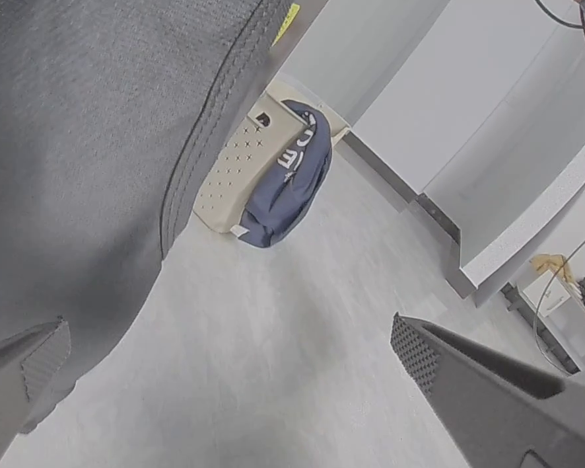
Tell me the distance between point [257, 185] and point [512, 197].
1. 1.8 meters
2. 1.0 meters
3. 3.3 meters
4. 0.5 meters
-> 1
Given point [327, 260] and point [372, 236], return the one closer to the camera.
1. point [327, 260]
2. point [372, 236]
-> 1
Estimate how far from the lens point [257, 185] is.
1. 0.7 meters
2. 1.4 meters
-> 1
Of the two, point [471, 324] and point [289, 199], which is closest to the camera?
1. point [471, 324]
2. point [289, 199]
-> 2
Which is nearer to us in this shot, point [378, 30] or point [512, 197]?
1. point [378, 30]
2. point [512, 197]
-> 1
